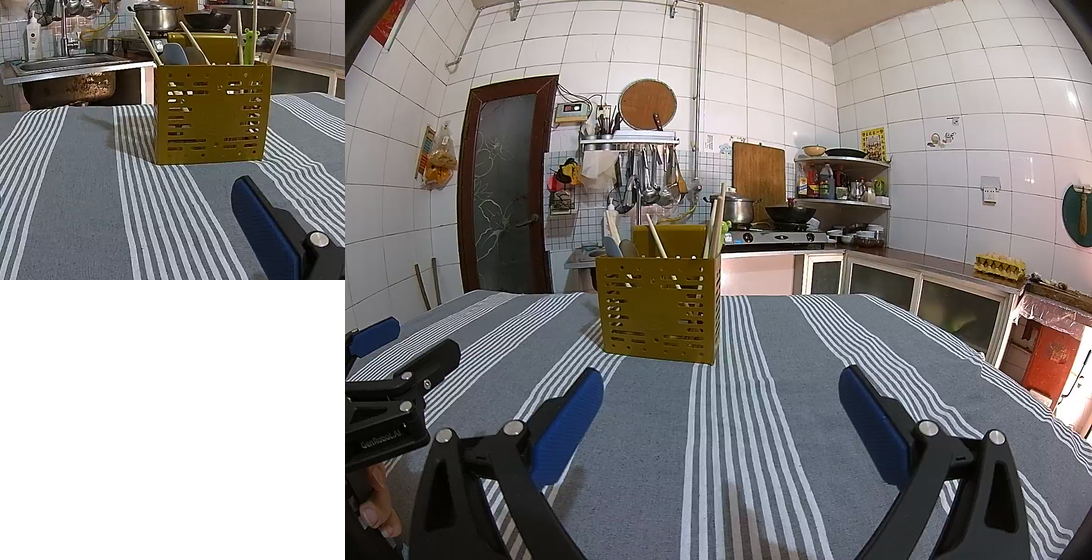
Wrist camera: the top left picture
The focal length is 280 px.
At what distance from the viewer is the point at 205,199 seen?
297mm

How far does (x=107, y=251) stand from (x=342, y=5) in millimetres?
2188

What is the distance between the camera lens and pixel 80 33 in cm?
151.3

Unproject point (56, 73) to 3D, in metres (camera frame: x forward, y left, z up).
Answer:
(1.006, 0.445, 0.257)

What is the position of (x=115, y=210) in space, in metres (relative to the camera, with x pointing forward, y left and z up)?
(0.274, 0.055, -0.072)

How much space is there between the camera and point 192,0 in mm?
1943

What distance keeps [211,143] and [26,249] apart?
25.3 cm

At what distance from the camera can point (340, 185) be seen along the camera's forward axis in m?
0.307

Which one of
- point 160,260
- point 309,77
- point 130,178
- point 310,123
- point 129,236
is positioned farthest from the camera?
point 309,77

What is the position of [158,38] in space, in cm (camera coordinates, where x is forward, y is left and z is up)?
(138.4, 6.1, 51.8)

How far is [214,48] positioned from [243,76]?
0.272 feet

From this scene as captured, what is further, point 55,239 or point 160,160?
point 160,160

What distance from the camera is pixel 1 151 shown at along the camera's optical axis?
0.361m

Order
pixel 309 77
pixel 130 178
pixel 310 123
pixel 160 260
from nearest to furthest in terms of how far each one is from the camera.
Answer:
1. pixel 160 260
2. pixel 130 178
3. pixel 310 123
4. pixel 309 77

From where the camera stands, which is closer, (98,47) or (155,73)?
(155,73)

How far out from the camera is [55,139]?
0.413 m

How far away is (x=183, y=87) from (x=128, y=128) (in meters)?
0.165

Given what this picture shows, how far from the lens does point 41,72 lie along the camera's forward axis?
0.987 m

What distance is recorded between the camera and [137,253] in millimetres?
224

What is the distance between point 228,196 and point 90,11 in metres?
1.519

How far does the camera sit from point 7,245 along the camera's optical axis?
8.07 inches

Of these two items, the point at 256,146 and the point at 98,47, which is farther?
the point at 98,47

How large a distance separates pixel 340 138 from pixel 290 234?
16.68 inches
